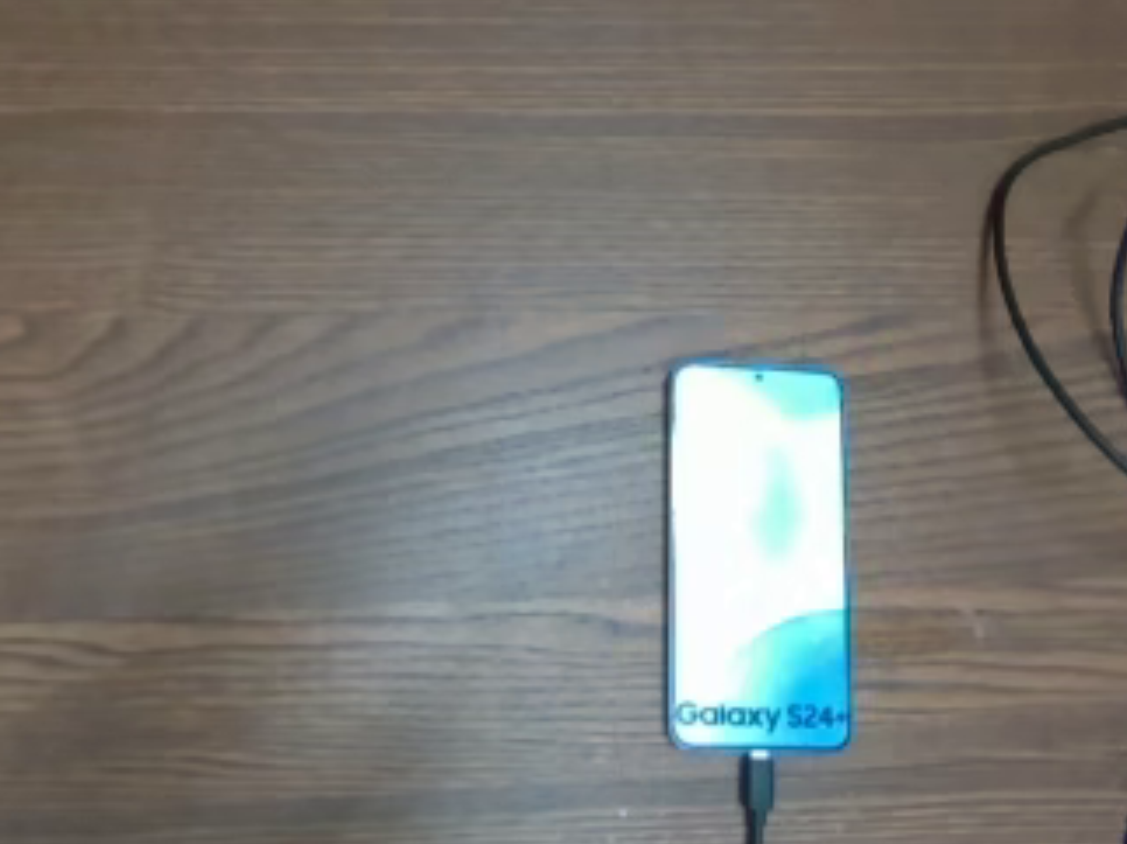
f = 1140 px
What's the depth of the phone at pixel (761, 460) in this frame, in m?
0.47 metres
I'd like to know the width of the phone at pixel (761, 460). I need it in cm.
8 centimetres
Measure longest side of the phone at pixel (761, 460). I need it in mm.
156 millimetres
